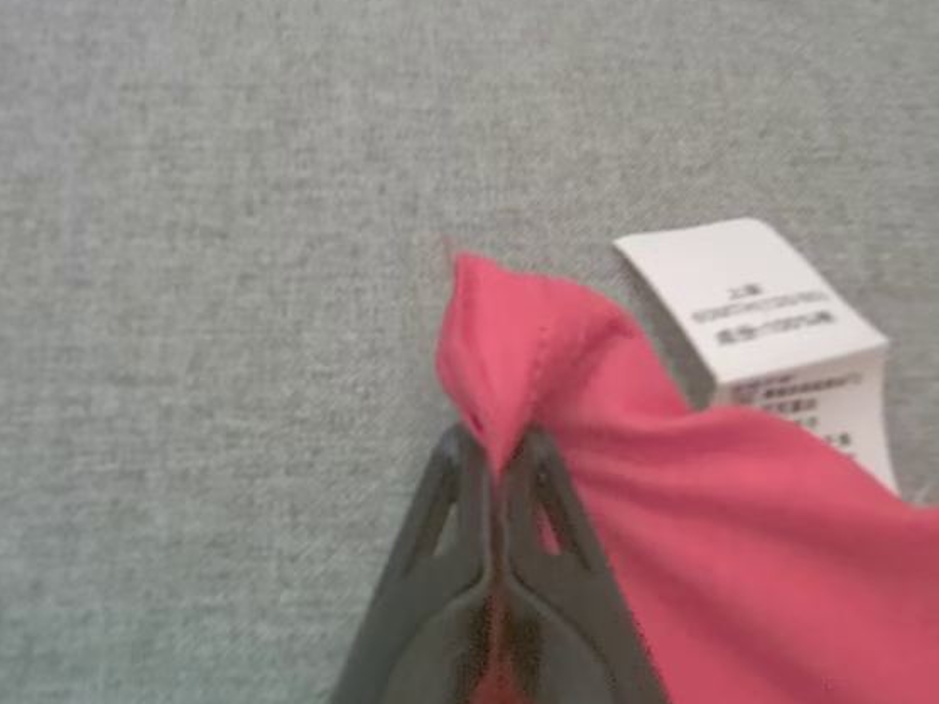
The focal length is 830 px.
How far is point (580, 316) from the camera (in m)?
0.112
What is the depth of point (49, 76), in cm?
13.2
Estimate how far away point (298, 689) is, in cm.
9.6
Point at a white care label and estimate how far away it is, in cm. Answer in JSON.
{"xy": [769, 321], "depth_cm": 12.1}
